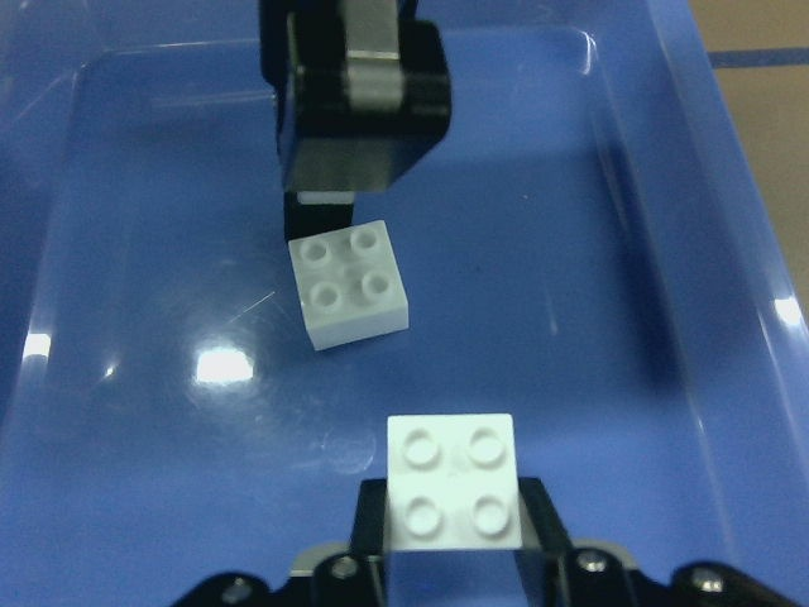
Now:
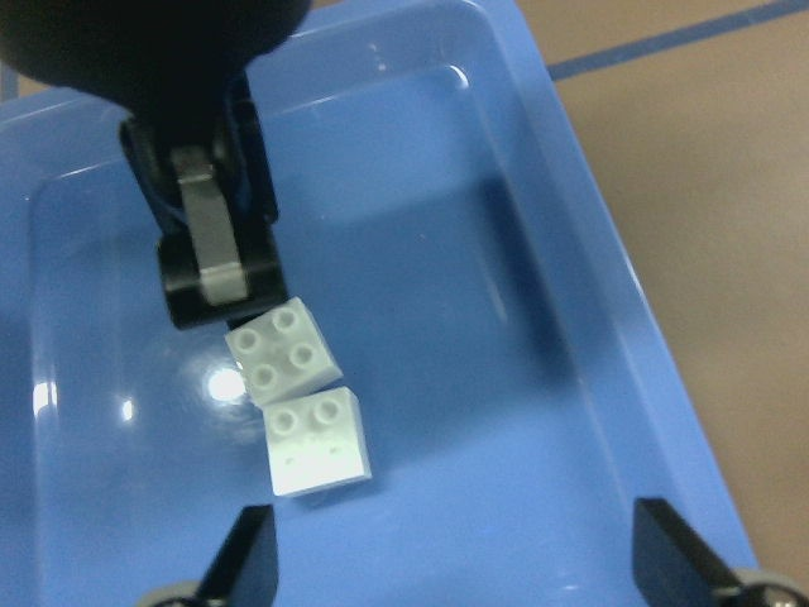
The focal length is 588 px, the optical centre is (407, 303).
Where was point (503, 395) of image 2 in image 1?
[596, 387]
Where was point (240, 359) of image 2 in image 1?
[301, 273]
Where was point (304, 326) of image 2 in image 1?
[384, 254]
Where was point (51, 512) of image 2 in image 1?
[24, 417]
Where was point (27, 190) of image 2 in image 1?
[82, 59]
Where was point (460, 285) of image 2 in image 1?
[561, 255]
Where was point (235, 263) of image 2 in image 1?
moved
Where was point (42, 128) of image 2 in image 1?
out of view
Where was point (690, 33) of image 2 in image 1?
out of view
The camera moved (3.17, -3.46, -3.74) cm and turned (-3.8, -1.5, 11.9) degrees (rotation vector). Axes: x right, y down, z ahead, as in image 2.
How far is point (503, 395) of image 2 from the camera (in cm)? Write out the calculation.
Same point in image 1: (596, 387)
Lens distortion: small
With the camera's turn undone = (596, 387) rotated by (3.8, 1.5, -11.9) degrees = (621, 306)
Disparity in x = 621 - 503 = 118 px
Pixels from centre = 621 - 407 = 214 px
Depth = (focal length * move right - pixels from centre * move ahead) / disparity = (588 * 3.17 - 214 * (-3.74)) / 118 = (1863.96 - (-800.36)) / 118 = 2664.32 / 118 = 22.6 cm
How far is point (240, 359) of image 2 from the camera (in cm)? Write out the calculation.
Same point in image 1: (301, 273)
Lens distortion: small
With the camera's turn undone = (301, 273) rotated by (3.8, 1.5, -11.9) degrees = (308, 255)
Disparity in y = 255 - 359 = -104 px
Pixels from centre = 255 - 303 = -48 px
Depth = (focal length * move down - pixels from centre * move ahead) / disparity = (588 * (-3.46) - (-48) * (-3.74)) / (-104) = (-2034.48 - 179.52) / (-104) = -2214 / (-104) = 21.3 cm
